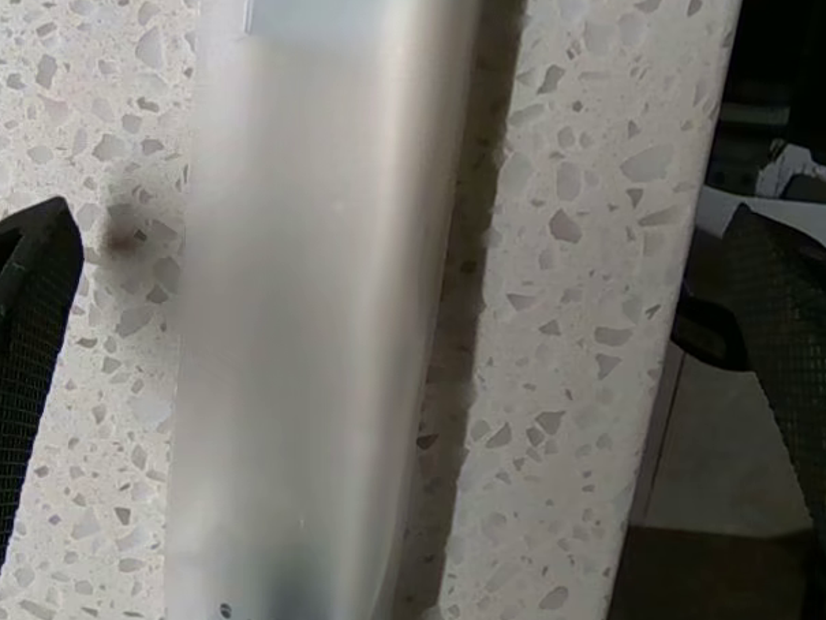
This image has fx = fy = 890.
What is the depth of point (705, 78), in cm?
12.1
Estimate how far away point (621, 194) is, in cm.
12.6
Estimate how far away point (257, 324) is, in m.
0.128
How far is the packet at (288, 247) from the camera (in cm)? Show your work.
Actual size ≈ 3.6 cm
Opposite edges: (185, 237), (441, 262)
Size in pixels = √((441 − 185)² + (262 − 237)²) = 257 px
Depth = focal length × actual size / size in pixels = 890 × 3.6 / 257 = 12.5 cm
